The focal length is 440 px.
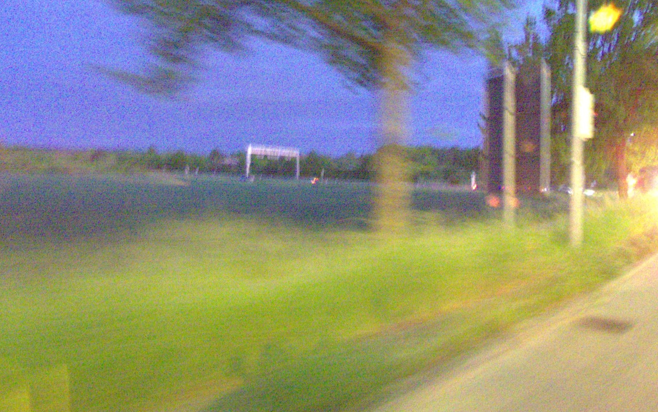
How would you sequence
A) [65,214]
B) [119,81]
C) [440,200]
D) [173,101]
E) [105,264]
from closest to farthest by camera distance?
[119,81]
[173,101]
[105,264]
[65,214]
[440,200]

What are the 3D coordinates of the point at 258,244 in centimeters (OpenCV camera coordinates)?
(-287, 150, 1816)

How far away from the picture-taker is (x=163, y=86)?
694 cm

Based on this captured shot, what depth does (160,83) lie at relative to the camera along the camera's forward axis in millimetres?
6905

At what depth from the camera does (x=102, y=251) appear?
52.0 ft

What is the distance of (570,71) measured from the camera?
18.2 m

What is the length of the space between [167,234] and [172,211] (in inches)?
555

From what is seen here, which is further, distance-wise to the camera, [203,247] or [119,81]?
[203,247]

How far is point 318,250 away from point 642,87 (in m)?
15.1

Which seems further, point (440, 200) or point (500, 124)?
point (440, 200)

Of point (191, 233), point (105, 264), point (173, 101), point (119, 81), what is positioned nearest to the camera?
point (119, 81)

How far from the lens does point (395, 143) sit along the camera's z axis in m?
5.96

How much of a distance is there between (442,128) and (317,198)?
1844 inches

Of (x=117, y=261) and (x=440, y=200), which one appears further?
(x=440, y=200)

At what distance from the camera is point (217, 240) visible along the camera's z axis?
18.9 meters

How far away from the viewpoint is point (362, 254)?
56.9 ft

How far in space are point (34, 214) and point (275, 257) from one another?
2291 cm

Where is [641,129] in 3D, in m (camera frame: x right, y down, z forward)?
(14.44, -3.39, 19.95)

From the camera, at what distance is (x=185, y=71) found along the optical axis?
22.9ft

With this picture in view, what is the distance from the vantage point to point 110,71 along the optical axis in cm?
653

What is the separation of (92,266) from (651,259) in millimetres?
14080

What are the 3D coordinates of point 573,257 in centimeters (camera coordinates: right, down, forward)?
(420, 85, 758)

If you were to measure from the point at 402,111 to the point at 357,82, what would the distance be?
376cm
